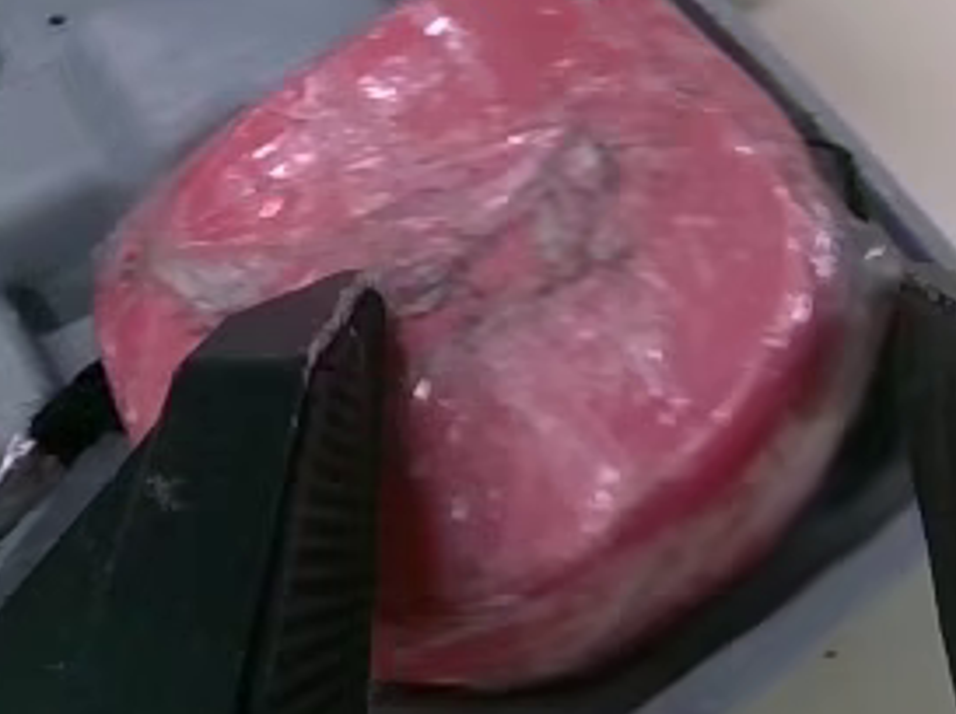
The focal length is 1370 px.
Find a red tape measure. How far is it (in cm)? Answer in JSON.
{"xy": [509, 274], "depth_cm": 10.5}
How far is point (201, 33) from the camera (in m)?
0.14
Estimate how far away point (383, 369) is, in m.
0.10
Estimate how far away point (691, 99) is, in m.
0.11
